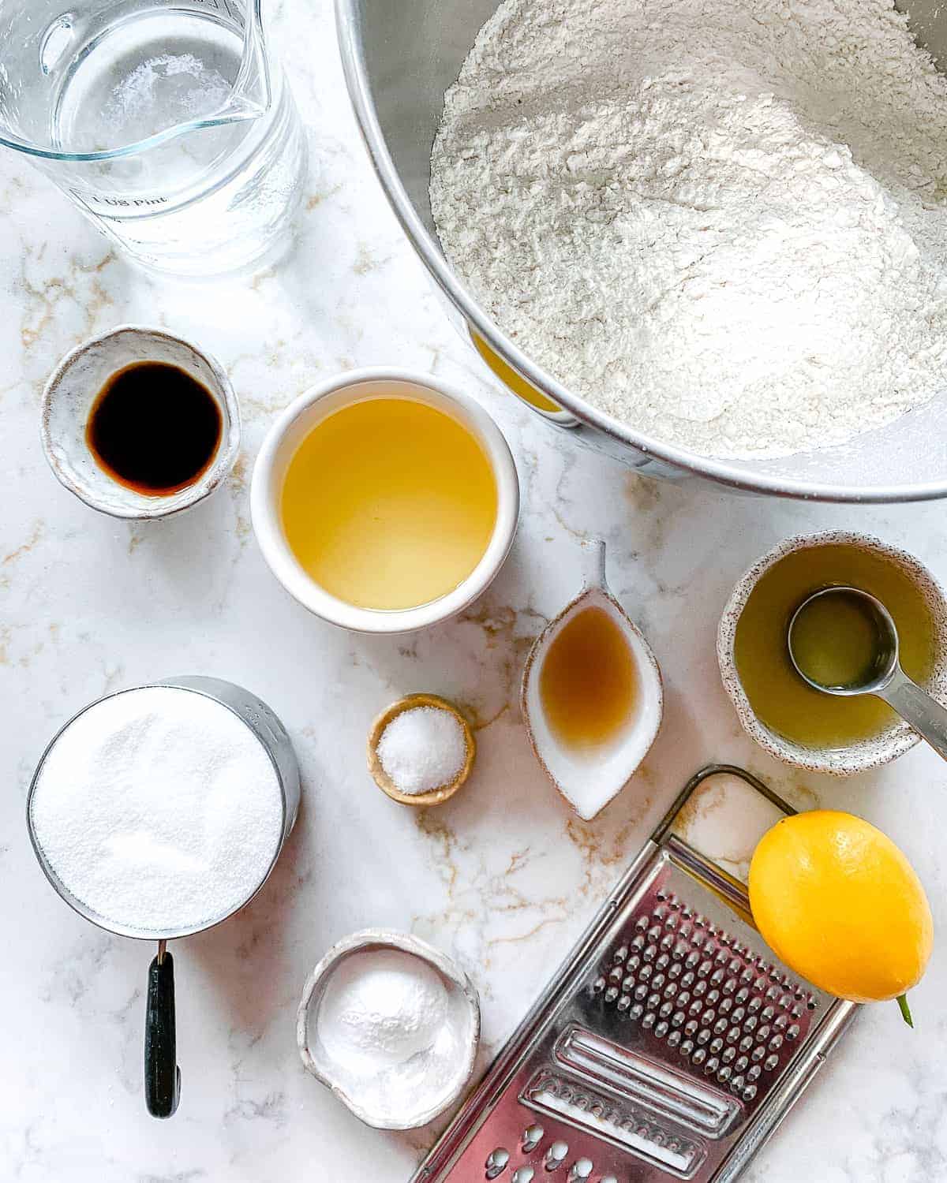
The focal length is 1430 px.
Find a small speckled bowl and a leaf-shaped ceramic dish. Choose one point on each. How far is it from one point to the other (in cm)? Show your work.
Small speckled bowl: pixel (322, 1057), depth ≈ 51.8 cm
Leaf-shaped ceramic dish: pixel (637, 724), depth ≈ 52.2 cm
Gap across the image ≈ 16.6 cm
Depth gap = 52.2 − 51.8 = 0.4 cm
Total distance = √(gap across the image² + depth gap²) = √(16.6² + 0.4²) = 16.6 cm
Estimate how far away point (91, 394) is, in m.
0.53
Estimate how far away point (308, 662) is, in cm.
54.6
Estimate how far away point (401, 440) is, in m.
0.53
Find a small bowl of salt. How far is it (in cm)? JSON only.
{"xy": [388, 1028], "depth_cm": 51.8}
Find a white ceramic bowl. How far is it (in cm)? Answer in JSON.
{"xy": [295, 437], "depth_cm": 51.3}
